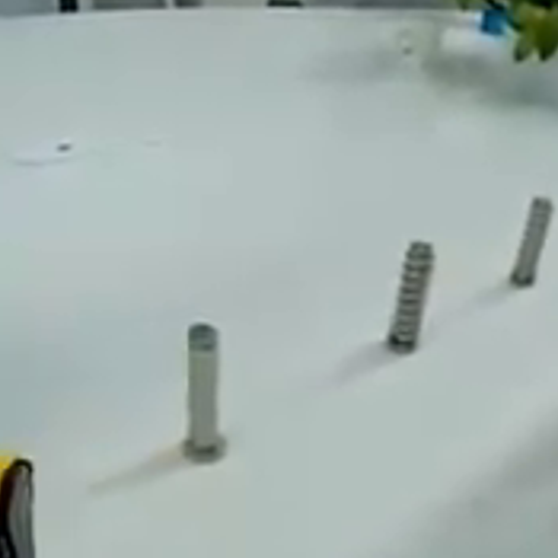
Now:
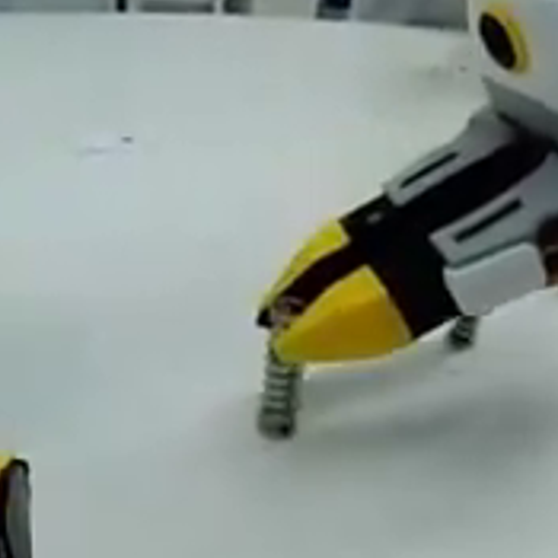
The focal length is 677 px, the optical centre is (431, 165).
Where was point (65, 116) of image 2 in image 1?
[7, 125]
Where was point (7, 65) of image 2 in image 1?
out of view
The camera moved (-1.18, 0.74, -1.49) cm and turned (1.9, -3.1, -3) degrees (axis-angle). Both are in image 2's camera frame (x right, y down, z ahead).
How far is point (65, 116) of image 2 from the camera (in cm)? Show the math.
Same point in image 1: (7, 125)
Lens distortion: too large to triangulate
Estimated depth ≈ 53.5 cm
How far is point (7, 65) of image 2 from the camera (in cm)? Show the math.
Same point in image 1: out of view, so can't triangulate
Estimated depth ≈ 64.7 cm
